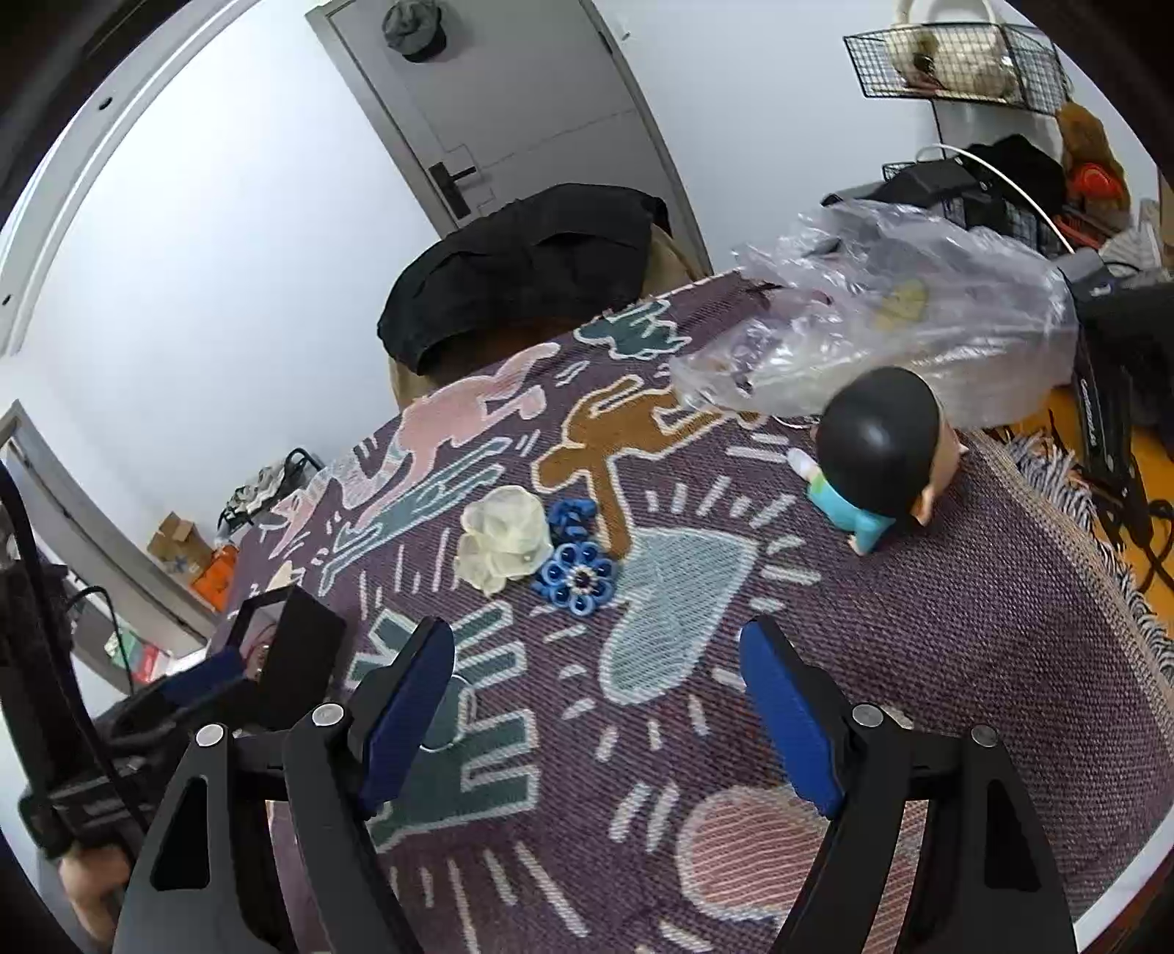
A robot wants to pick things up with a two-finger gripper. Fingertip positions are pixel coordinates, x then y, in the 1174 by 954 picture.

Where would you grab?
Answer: [[504, 602], [561, 490]]

